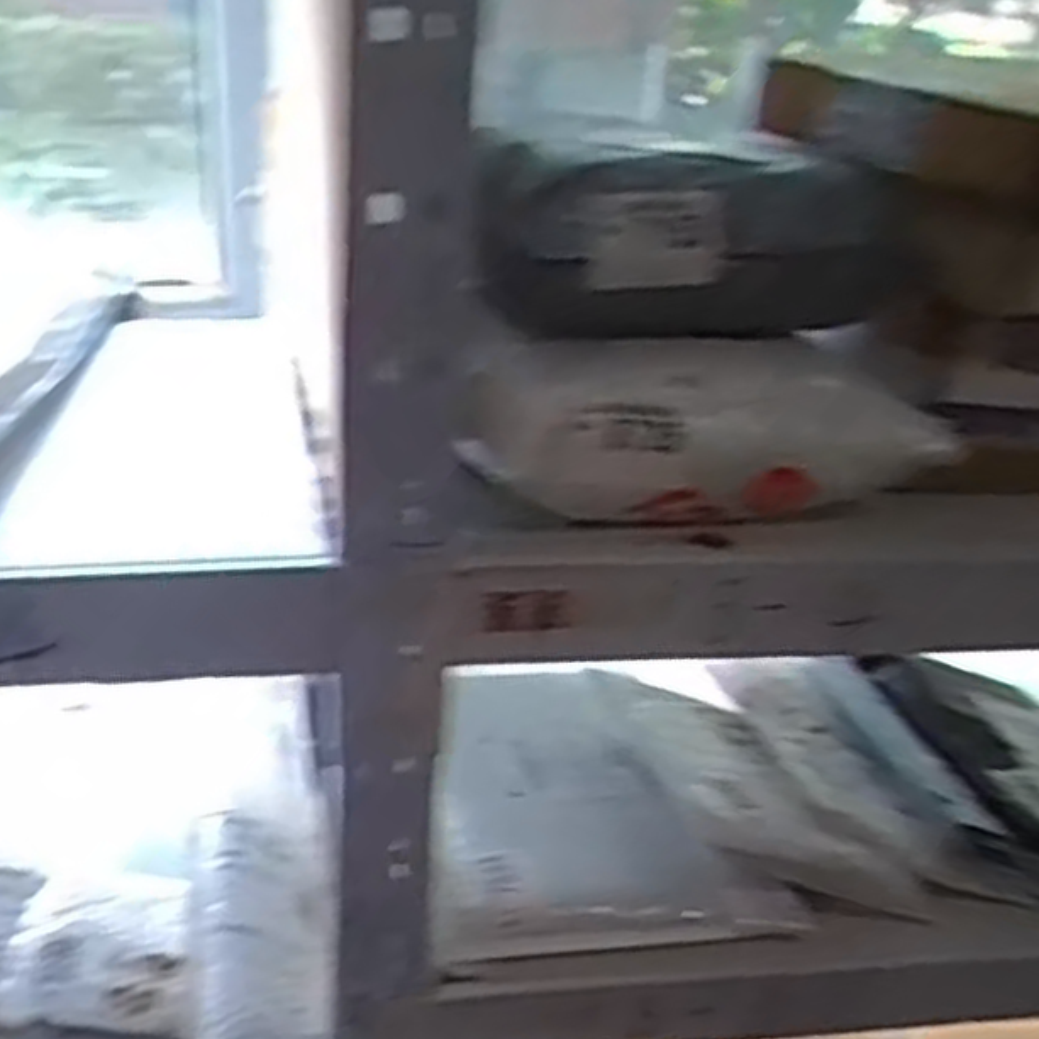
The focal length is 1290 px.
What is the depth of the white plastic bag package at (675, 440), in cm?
57.4
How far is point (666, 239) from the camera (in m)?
0.541
